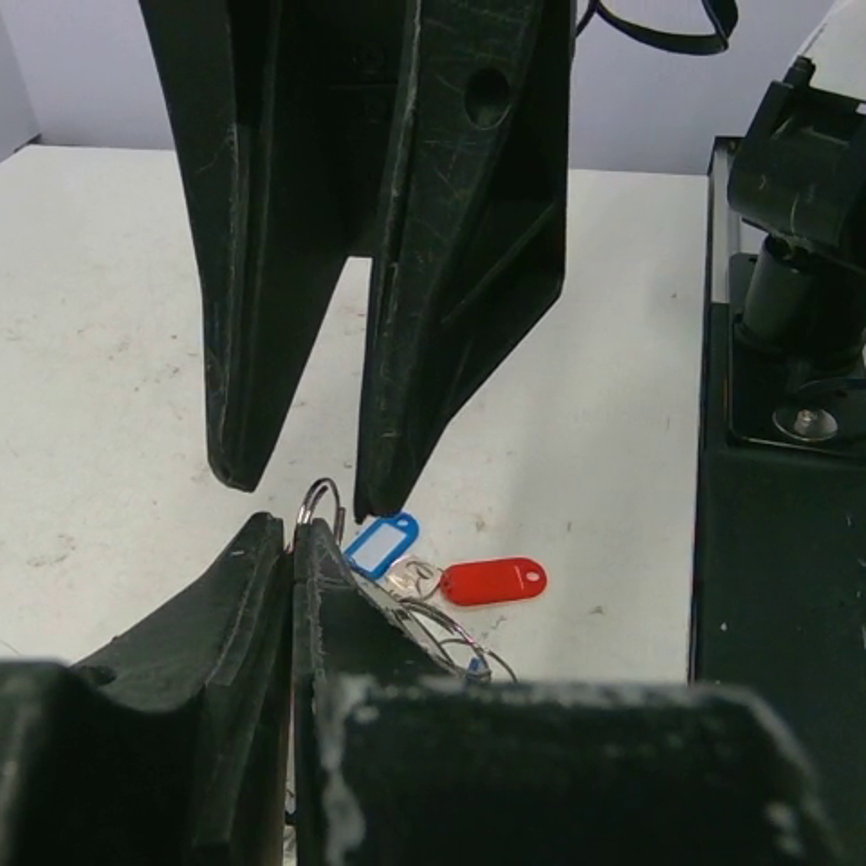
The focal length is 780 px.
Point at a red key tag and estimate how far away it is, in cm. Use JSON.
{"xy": [489, 581], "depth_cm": 35.7}
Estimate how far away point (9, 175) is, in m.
0.81
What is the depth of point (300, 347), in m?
0.18
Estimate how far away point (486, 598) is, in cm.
35.2
